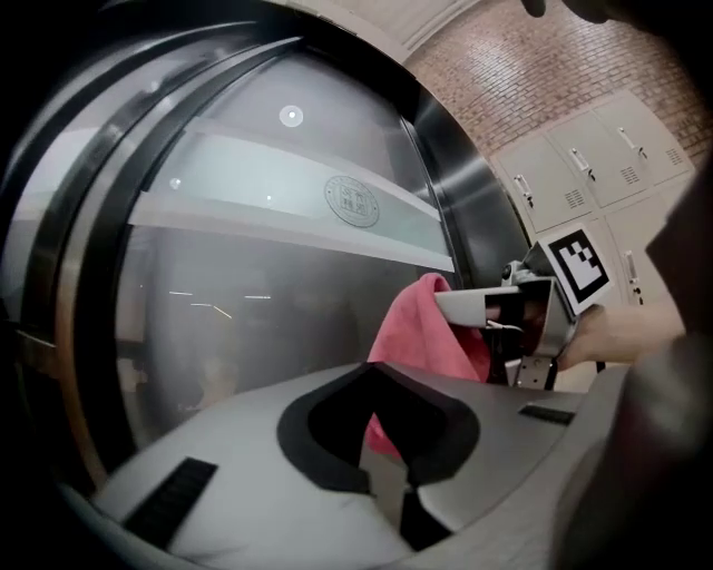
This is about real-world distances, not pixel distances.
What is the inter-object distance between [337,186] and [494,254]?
531mm

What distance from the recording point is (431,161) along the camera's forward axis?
64.4 centimetres

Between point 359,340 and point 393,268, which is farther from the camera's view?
point 393,268

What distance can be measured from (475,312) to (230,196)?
1.073ft

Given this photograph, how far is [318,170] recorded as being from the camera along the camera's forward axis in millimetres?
291

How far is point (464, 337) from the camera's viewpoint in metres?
0.145

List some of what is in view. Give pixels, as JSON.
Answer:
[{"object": "cloth", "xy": [422, 335]}]

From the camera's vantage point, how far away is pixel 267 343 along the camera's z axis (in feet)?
0.597

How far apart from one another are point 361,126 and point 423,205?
0.343m

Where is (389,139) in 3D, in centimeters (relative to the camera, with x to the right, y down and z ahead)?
(9.3, -53.9, 51.7)

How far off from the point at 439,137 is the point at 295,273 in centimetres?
90.6

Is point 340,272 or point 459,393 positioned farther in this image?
point 340,272

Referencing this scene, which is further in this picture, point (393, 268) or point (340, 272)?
point (393, 268)

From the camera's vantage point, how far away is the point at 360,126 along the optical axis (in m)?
0.435

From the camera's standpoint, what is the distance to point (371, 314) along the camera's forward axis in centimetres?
28.3

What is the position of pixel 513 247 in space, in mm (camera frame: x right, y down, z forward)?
(484, -113, 437)

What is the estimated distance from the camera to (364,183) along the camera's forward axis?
36.2 centimetres

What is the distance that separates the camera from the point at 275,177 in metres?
0.235
